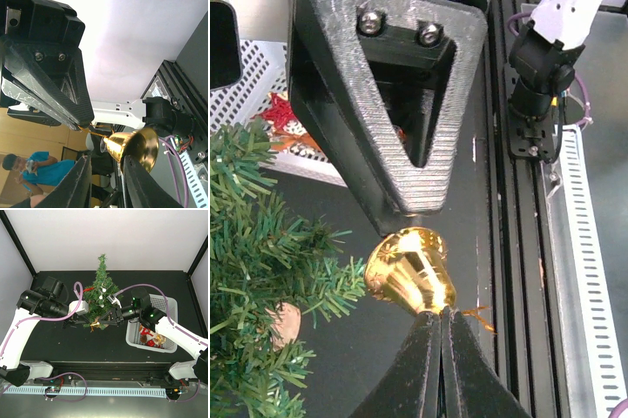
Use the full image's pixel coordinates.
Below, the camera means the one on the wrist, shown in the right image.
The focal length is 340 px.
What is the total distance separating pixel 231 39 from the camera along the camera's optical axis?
0.13 metres

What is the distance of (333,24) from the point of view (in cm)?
10.5

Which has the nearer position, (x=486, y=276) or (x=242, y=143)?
(x=242, y=143)

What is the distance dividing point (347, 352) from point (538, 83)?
415 millimetres

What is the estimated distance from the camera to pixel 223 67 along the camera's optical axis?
0.461ft

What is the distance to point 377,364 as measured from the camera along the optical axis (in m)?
0.39

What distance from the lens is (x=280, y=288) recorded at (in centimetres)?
22.5

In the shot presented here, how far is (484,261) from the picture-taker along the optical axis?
1.479 feet

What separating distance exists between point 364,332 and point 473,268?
0.15 meters

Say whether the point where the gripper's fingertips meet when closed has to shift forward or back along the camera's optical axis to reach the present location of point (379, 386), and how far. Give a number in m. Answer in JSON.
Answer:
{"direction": "back", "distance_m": 0.037}

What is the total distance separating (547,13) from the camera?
0.40 m

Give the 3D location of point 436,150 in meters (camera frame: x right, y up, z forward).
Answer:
(0.006, 0.020, 0.119)

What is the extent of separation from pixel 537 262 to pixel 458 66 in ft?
1.23

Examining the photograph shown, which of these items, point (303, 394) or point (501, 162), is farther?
point (501, 162)

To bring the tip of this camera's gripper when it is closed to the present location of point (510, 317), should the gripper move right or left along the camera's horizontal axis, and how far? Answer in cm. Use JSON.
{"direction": "right", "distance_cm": 10.7}

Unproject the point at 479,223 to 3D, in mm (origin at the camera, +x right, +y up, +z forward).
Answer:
(85, -20, 475)

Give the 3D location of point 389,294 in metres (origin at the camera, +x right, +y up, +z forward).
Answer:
(-0.011, -0.032, 0.127)

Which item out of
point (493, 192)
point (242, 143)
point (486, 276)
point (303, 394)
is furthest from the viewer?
point (493, 192)

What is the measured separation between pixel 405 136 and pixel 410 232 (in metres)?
0.05

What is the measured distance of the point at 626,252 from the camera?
17.86 inches

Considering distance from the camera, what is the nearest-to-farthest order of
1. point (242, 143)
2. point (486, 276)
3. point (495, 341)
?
point (242, 143) → point (495, 341) → point (486, 276)

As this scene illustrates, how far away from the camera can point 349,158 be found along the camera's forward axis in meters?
0.14

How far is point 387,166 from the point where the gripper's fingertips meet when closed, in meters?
0.05

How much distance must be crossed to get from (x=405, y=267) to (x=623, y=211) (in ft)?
1.55

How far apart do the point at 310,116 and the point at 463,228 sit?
347 millimetres

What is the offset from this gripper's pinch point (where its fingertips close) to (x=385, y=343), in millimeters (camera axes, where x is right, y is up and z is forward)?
(-45, -122, 303)

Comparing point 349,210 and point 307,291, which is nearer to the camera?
point 307,291
